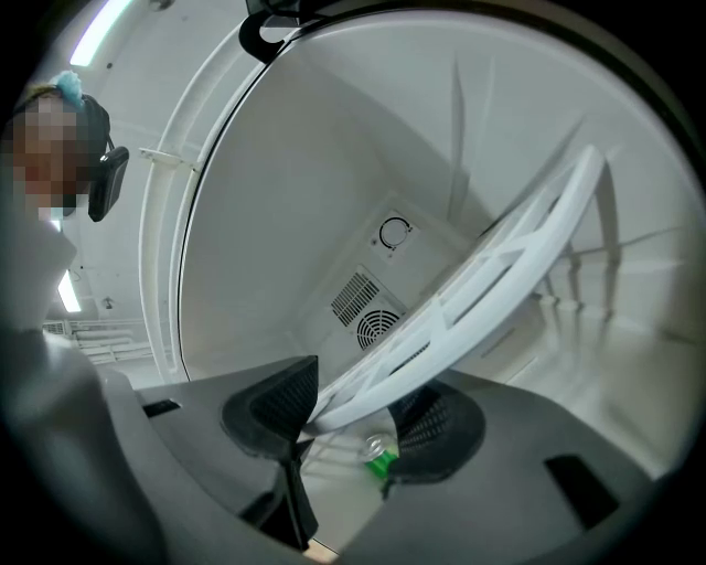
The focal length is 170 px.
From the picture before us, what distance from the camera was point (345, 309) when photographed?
0.263 meters

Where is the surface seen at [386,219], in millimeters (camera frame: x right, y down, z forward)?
(47, -83, 225)

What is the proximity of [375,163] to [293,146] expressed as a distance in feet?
0.299

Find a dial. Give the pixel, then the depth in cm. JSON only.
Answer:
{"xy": [394, 233], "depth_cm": 22.1}

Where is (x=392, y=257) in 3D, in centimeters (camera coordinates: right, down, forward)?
(5.4, -2.8, 22.4)

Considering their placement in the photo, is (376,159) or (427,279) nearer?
(376,159)

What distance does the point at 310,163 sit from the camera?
0.117 m

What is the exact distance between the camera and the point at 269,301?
8.47 inches

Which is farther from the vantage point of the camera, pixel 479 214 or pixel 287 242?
pixel 287 242

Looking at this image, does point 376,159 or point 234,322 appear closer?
point 376,159

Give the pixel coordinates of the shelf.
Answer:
(496, 276)

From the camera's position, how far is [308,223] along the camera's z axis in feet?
0.547

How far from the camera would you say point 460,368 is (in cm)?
18.2

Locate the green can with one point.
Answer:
(381,455)

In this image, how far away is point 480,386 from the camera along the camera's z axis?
0.049 meters

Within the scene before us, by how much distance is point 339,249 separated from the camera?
24.4cm

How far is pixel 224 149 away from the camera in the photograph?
0.238 ft

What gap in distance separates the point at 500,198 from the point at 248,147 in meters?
0.157

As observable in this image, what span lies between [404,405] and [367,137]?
191 millimetres

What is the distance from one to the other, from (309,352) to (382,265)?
22.3 cm
